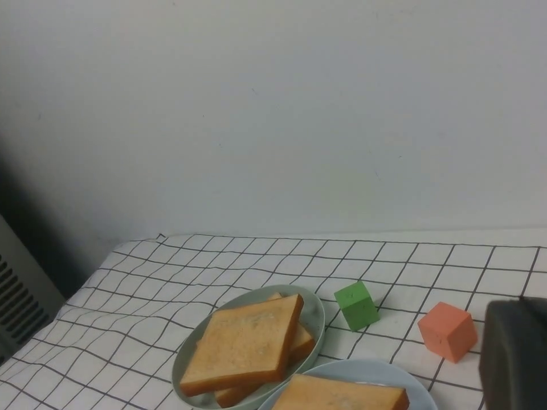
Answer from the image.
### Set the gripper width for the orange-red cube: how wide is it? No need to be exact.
0.05 m

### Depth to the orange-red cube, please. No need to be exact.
0.47 m

